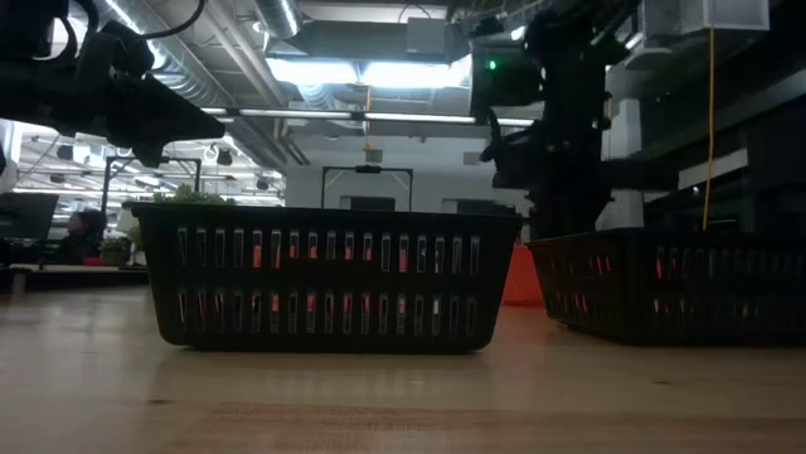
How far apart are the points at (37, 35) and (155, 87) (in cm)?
10.6
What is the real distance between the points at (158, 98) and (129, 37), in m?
0.063
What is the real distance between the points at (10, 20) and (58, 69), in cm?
5.2
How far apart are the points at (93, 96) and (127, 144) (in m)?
0.145
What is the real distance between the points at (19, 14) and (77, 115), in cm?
9.6
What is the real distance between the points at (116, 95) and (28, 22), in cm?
10.0
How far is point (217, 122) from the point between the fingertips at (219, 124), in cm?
0.7
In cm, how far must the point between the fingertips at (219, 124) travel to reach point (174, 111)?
4.2
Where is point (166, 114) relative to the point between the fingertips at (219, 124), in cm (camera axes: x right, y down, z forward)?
-3.8, -0.2, -2.9
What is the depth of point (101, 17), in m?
0.386
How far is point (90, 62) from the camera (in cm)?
31.4
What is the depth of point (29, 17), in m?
0.366
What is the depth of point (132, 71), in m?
0.429
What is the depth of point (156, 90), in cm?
39.2
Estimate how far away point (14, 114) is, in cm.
36.4
